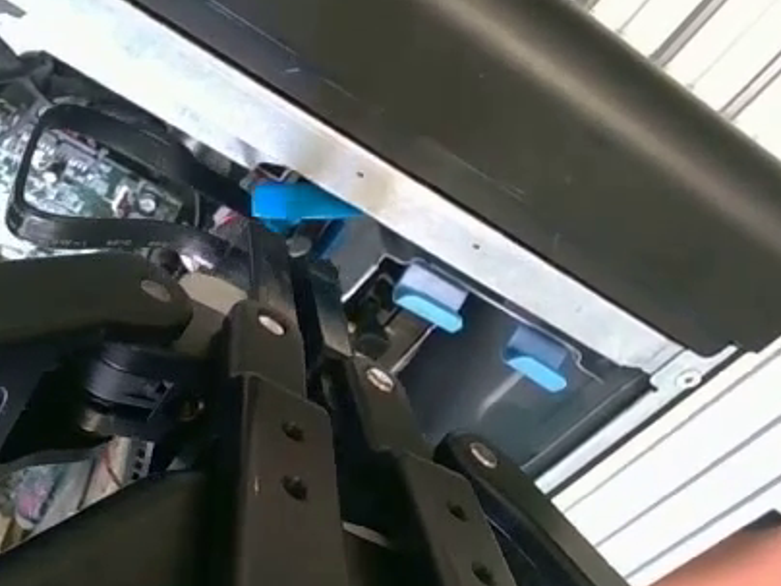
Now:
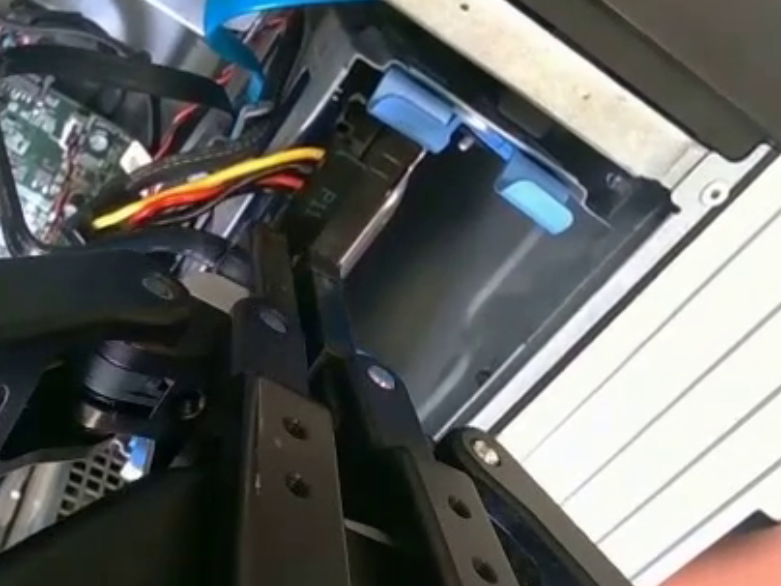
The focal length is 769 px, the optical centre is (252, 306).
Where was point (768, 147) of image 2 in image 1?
[735, 348]
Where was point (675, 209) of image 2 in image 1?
[653, 388]
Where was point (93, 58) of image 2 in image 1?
[136, 136]
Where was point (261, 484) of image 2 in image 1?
on the gripper
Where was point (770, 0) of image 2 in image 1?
[740, 245]
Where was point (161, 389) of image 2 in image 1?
moved
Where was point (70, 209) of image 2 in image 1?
hidden
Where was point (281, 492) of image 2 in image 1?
on the gripper
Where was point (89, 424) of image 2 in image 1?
on the gripper
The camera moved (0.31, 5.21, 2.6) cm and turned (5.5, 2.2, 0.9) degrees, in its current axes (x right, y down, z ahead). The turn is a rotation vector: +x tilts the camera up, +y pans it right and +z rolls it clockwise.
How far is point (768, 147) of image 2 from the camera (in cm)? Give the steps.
Same point in image 1: (735, 348)
Lens distortion: small
With the camera's turn undone = (735, 348) rotated by (-5.5, -2.2, -0.9) degrees = (700, 414)
Parallax in y = 414 − 147 = 267 px
Pixels from centre = 414 − 306 = 108 px
Depth = (focal length × move down − pixels from centre × move ahead) ÷ parallax = (769 × 5.21 − 108 × 2.6) ÷ 267 = (4006.49 − 280.8) ÷ 267 = 3725.69 ÷ 267 = 14.0 cm
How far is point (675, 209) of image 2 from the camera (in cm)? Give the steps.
Same point in image 1: (653, 388)
Lens distortion: small
With the camera's turn undone = (653, 388) rotated by (-5.5, -2.2, -0.9) degrees = (623, 455)
Parallax in y = 455 − 209 = 246 px
Pixels from centre = 455 − 306 = 149 px
Depth = (focal length × move down − pixels from centre × move ahead) ÷ parallax = (769 × 5.21 − 149 × 2.6) ÷ 246 = (4006.49 − 387.4) ÷ 246 = 3619.09 ÷ 246 = 14.7 cm
